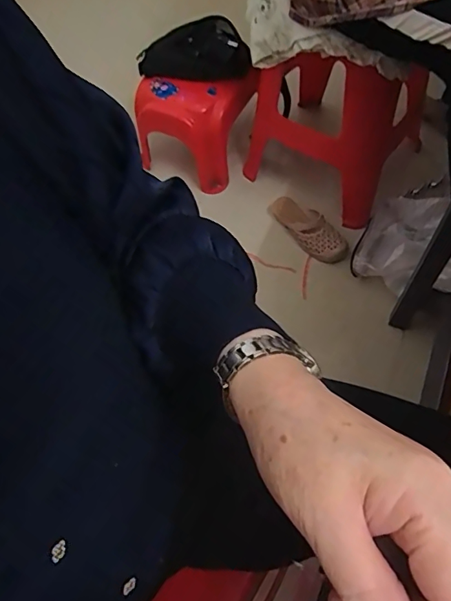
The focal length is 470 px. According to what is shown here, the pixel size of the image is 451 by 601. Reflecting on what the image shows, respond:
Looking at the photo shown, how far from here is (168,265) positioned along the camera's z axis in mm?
285

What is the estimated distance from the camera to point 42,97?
249 mm

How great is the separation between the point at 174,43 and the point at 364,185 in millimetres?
586

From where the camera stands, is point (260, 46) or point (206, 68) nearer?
point (260, 46)

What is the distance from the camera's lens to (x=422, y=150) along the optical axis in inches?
49.53

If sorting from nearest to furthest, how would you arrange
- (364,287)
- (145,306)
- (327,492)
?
(327,492) < (145,306) < (364,287)

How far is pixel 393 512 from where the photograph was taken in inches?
6.63

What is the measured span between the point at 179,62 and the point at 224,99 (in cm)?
14.5

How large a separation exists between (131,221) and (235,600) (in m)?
0.357

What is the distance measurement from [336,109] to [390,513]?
1393 mm

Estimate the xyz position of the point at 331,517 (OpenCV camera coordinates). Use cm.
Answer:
(3.9, 8.0, 17.3)

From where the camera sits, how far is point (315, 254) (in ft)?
3.760

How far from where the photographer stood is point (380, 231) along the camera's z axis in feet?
3.734

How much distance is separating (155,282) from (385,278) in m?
0.871

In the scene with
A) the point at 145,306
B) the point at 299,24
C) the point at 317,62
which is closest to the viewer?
the point at 145,306

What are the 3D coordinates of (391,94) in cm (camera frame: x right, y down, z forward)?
(34.2, -42.4, 96.4)

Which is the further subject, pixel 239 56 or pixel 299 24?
pixel 239 56

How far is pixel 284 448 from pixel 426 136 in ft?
4.269

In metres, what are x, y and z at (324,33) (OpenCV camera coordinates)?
(0.173, -0.467, 0.819)

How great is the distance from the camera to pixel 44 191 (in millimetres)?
274

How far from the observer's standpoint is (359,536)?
17.1 centimetres

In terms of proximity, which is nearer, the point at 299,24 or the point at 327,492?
the point at 327,492

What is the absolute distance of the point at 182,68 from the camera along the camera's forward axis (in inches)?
45.62
